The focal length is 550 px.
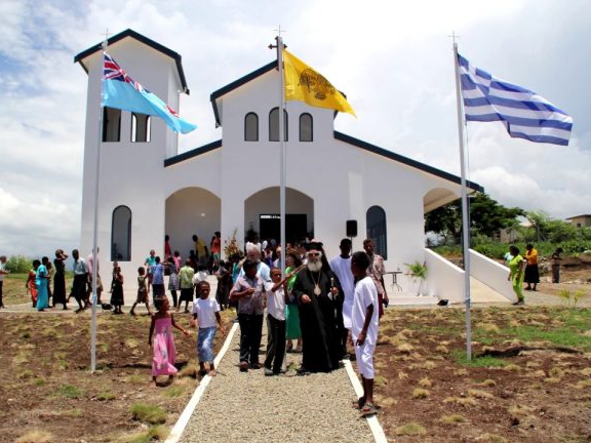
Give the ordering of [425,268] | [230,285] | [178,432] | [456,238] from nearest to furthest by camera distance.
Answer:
[178,432] < [230,285] < [425,268] < [456,238]

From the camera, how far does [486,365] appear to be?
872 centimetres

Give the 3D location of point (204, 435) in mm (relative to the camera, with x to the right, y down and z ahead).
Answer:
(-919, 2162, 5525)

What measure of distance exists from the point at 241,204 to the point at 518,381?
1414 centimetres

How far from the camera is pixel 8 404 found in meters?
6.99

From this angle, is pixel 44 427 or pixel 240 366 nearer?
pixel 44 427

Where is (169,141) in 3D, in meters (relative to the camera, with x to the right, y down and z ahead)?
(-5.03, -3.22, 21.83)

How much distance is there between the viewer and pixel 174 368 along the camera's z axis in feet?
27.6

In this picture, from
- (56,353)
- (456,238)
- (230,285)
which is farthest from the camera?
(456,238)

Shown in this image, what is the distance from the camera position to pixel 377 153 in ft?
69.3

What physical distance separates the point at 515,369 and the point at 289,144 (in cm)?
1407

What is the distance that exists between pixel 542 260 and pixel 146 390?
114 ft

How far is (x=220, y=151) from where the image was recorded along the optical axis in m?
21.1

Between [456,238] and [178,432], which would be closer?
[178,432]

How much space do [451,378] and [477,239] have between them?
2093 inches

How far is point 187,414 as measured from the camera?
611 cm

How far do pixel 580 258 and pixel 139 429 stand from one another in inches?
1521

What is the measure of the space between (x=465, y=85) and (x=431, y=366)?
479 cm

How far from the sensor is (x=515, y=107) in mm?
9617

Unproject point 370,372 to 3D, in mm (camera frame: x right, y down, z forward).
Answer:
(831, 1674, 6122)

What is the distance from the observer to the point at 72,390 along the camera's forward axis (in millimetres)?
7630

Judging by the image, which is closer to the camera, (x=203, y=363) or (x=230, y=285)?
(x=203, y=363)

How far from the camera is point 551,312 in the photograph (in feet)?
48.2
